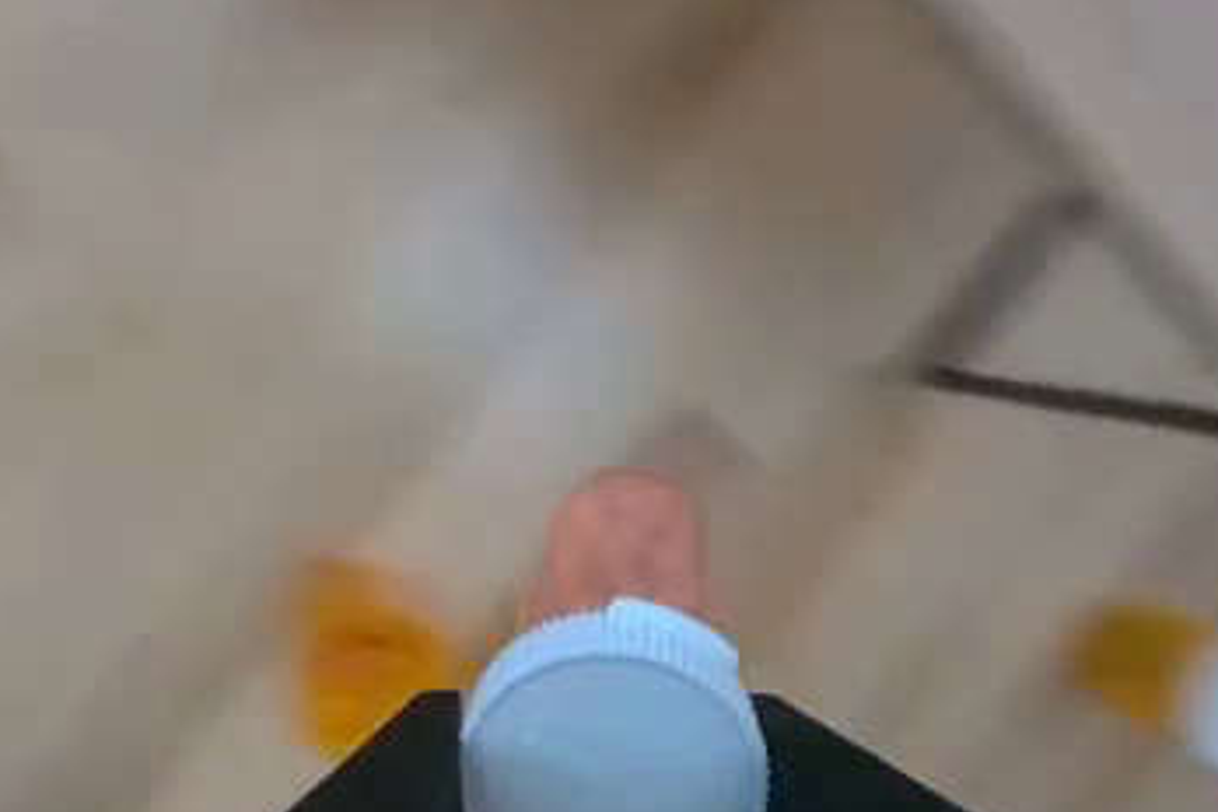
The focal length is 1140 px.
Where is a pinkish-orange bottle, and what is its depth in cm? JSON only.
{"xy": [617, 729], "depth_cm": 9.3}
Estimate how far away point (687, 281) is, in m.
0.35
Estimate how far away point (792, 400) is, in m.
0.37
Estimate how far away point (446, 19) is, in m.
0.32
